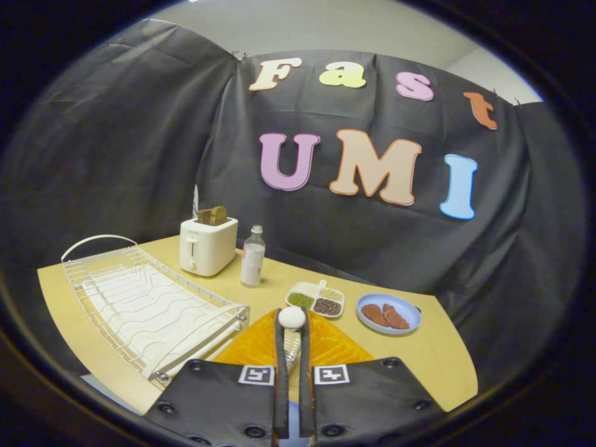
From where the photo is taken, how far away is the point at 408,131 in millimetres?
677

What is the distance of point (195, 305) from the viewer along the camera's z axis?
15.65 inches

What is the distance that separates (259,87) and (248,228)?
2.944ft

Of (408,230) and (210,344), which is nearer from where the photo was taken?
(210,344)

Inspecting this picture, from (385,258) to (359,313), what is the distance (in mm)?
378

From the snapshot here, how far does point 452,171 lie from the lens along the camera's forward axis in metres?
0.630

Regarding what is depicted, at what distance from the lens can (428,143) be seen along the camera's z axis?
25.81 inches

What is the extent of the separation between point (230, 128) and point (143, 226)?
2.377 feet

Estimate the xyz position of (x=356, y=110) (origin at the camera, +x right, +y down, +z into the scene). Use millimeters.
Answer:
(258, -568, 733)

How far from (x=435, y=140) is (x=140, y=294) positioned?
3.882ft

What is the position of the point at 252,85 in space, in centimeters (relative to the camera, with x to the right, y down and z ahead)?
(-24.4, -89.5, 86.8)

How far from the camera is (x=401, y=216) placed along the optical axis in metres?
0.723

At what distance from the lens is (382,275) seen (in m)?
0.766

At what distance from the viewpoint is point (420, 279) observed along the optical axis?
0.708m

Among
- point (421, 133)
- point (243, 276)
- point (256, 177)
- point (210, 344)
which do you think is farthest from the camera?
point (256, 177)

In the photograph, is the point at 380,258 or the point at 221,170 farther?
the point at 221,170

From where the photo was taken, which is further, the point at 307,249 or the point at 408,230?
the point at 307,249

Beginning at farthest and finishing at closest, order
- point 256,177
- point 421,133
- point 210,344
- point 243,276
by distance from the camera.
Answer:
point 256,177, point 421,133, point 243,276, point 210,344

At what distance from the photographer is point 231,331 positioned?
317mm

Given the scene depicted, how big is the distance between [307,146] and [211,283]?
27.90 inches

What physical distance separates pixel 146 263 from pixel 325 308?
567mm

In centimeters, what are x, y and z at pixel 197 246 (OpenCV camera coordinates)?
(-28.7, 7.4, 52.5)

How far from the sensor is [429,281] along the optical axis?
2.273 feet
